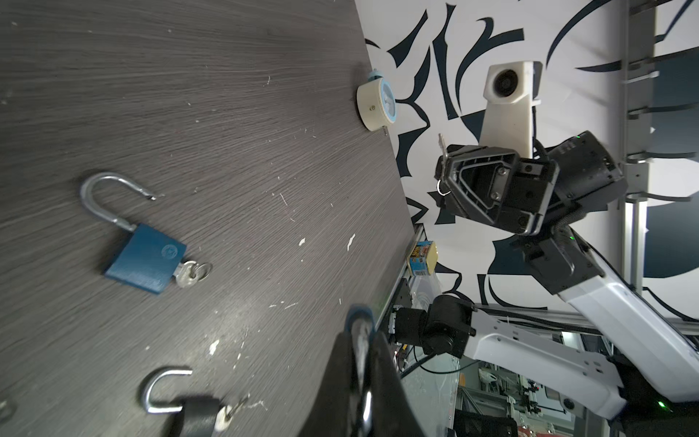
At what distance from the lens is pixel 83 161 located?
0.16 meters

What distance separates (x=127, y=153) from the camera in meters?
0.18

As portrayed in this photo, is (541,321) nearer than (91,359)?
No

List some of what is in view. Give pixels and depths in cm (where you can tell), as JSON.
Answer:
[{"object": "white alarm clock", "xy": [376, 102], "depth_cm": 44.8}, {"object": "small key", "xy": [441, 142]}]

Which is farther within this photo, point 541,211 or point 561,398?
point 561,398

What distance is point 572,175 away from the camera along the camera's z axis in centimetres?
25.6

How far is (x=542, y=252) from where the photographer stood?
11.13 inches

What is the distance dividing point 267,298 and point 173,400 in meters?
0.10

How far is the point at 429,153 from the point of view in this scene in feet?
2.10

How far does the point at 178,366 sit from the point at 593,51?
727 millimetres

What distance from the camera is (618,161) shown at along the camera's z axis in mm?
483

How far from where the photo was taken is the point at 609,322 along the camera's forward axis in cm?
28.3

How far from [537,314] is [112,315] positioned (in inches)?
34.33

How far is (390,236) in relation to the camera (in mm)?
547

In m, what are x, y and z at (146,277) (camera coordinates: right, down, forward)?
(-0.149, 0.045, 0.171)

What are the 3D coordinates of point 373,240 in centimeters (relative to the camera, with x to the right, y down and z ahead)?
(3.0, 5.8, 47.7)

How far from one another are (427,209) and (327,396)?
26.60 inches

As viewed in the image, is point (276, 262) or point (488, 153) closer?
point (488, 153)
